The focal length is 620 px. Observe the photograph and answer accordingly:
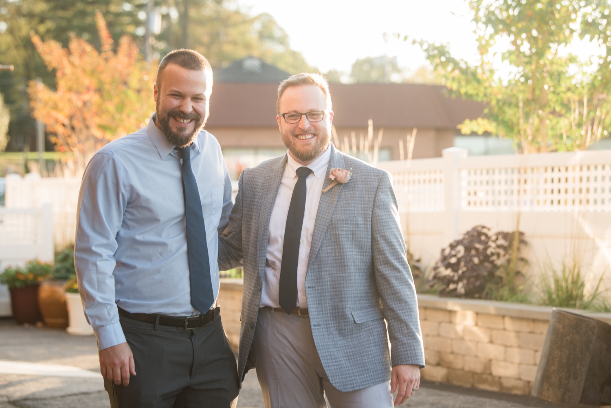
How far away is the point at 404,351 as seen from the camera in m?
2.58

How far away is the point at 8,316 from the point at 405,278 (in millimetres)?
7985

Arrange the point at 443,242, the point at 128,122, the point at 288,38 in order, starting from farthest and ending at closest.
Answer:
the point at 288,38
the point at 128,122
the point at 443,242

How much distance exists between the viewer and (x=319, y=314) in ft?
8.66

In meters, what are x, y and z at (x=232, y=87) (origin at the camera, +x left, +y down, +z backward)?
(2.77, -4.42, -23.52)

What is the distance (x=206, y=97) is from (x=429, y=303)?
3.71 meters

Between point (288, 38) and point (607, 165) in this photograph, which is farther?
point (288, 38)

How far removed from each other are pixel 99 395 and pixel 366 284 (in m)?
3.15

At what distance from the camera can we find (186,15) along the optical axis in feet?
127

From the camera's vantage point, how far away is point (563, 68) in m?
7.85

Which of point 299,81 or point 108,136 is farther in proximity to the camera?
point 108,136

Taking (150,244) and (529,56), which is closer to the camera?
(150,244)

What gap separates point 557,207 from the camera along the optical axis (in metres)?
6.14

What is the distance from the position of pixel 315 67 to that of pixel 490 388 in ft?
175

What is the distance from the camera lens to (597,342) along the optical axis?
3.50 m

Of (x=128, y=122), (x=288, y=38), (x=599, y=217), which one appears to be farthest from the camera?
(x=288, y=38)

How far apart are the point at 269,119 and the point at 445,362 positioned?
17.6 m

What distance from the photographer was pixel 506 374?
5301mm

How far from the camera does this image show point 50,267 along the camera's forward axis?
8.74 m

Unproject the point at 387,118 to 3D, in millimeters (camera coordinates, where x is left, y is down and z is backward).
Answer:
(-3028, -3141, -22797)

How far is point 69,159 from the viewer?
11.8m

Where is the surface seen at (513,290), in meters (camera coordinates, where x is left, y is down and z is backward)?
(-1.96, 0.82, -5.82)

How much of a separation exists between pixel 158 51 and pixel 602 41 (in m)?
34.8
